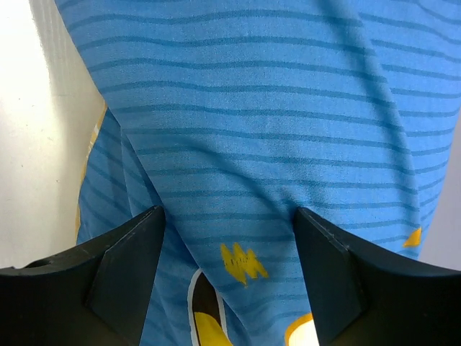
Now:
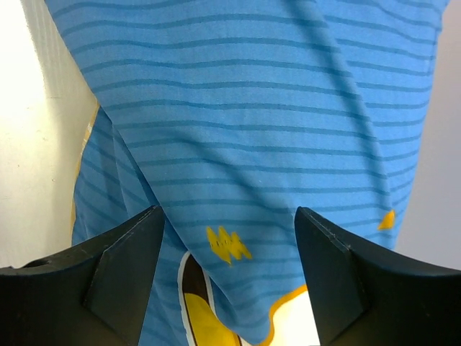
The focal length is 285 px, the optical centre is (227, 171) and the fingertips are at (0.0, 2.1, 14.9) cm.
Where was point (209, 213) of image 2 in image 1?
[224, 229]
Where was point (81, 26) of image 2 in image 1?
[89, 20]
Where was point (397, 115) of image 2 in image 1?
[431, 124]
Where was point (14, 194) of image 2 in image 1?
[17, 196]
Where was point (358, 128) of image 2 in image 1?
[389, 139]
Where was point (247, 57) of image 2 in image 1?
[271, 58]
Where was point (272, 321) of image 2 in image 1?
[288, 344]
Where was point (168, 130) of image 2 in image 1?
[182, 138]
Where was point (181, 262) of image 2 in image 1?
[192, 280]
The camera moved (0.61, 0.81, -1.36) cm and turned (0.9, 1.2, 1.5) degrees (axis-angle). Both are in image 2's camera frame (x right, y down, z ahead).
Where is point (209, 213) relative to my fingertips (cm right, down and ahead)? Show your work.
Match in image 1: (224, 229)
Lens distortion: small
With the camera's turn undone = (224, 229) rotated by (-0.9, -1.2, -1.5) degrees = (220, 234)
Shift in y = 234 − 213 = 21 px
Pixels from centre = 234 − 171 = 63 px
Depth = (focal length × move down − pixels from centre × move ahead) ÷ shift = (285 × 0.81 − 63 × (-1.36)) ÷ 21 = (230.85 − (-85.68)) ÷ 21 = 316.53 ÷ 21 = 15.1 cm
Right of the camera = (x − centre x) × depth ÷ focal length = (209 − 227) × 15.1 ÷ 285 = -1.0 cm
Down from the camera = (y − centre y) × depth ÷ focal length = (213 − 171) × 15.1 ÷ 285 = 2.2 cm
Offset = (right, down, depth) − fingertips = (-1.0, 2.2, 15.1) − (0.0, 2.1, 14.9) = (-1.0, 0.1, 0.2) cm
Would closing now pinch that exact spot? yes
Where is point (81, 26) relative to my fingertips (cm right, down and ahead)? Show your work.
Match in image 1: (89, 20)
Lens distortion: small
With the camera's turn undone = (89, 20) rotated by (-0.9, -1.2, -1.5) degrees = (79, 28)
Shift in x = 79 − 81 = -2 px, too small to triangulate
Depth ≈ 15.4 cm
Right of the camera ≈ -8.0 cm
Down from the camera ≈ -8.0 cm
Offset = (right, down, depth) − fingertips = (-8.0, -8.0, 15.4) − (0.0, 2.1, 14.9) = (-8.0, -10.1, 0.5) cm
Would closing now pinch that exact spot? no
